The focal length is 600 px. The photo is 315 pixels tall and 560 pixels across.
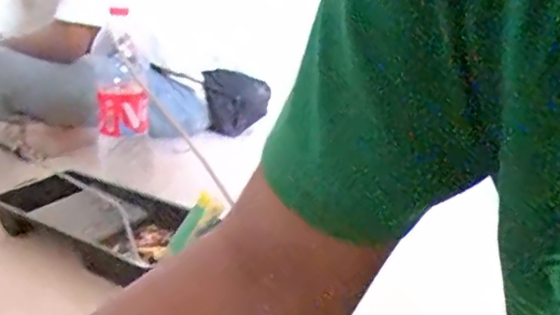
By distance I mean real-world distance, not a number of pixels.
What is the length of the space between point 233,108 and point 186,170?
198mm

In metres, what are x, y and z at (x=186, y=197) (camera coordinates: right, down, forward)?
(-0.201, 0.085, 1.280)

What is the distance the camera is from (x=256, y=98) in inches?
55.66

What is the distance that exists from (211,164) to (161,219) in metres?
0.41

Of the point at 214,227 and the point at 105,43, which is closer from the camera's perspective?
the point at 214,227

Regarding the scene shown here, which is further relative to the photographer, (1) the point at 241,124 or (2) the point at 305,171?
(1) the point at 241,124

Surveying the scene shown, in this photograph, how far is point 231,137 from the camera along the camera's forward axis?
1.37m

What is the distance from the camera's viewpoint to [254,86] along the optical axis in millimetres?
1412

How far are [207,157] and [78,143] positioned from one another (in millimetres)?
274

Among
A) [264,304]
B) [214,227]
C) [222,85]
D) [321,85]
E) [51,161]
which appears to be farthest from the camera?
[222,85]

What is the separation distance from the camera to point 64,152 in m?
1.22

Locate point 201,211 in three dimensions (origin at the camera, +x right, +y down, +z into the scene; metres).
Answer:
(-0.108, 0.074, 0.814)

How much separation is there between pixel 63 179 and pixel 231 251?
75.0 cm

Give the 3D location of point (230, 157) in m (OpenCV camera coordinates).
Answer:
(-0.113, 0.001, 1.354)

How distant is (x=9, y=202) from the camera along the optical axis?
34.53 inches

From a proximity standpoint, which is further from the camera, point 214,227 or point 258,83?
point 258,83

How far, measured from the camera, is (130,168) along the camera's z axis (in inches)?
43.21

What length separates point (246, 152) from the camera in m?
1.37

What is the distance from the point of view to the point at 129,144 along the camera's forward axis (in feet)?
3.44

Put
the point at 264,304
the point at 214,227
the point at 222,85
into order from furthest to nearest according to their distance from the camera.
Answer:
the point at 222,85, the point at 214,227, the point at 264,304

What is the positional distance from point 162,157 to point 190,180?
0.10 metres

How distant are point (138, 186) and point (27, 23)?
99.7 cm

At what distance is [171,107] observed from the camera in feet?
4.07
